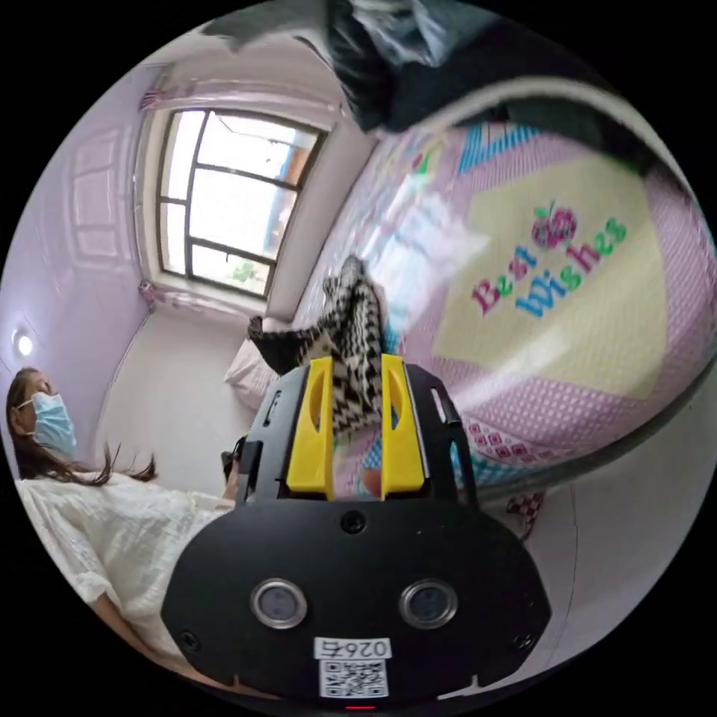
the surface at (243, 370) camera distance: 1.88 m
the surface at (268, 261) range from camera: 1.91 m
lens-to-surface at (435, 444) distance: 0.07 m
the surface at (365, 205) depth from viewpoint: 0.73 m
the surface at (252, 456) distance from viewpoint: 0.07 m
